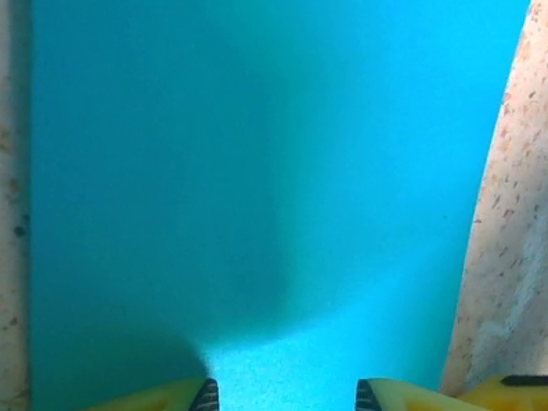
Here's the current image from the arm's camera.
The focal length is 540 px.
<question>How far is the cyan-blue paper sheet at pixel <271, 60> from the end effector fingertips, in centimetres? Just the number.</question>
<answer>5.7</answer>
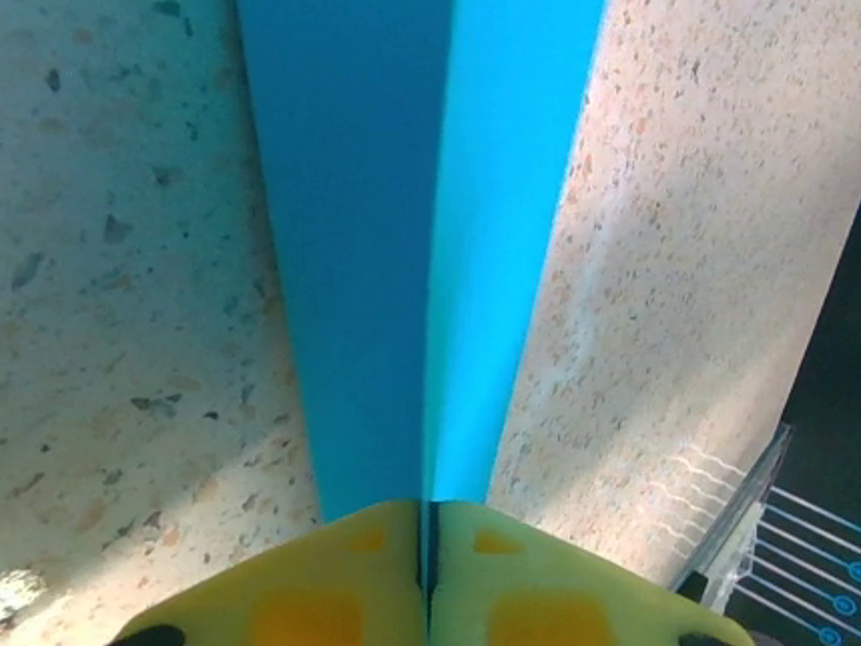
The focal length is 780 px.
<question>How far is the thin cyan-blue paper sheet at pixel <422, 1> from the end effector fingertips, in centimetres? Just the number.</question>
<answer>6.2</answer>
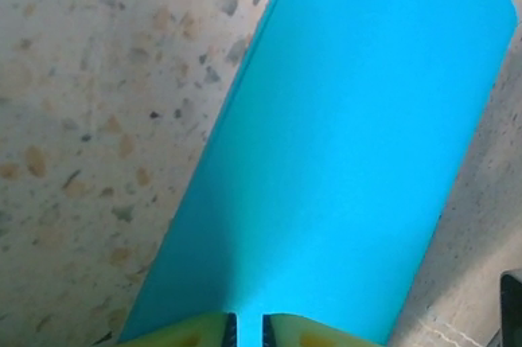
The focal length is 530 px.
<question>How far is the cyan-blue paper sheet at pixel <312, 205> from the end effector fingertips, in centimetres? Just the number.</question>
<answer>2.8</answer>
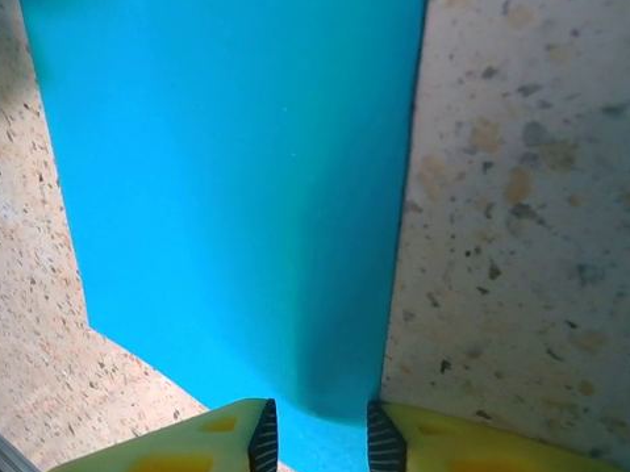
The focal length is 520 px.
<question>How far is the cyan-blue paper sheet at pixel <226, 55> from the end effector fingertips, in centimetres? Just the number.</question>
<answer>6.6</answer>
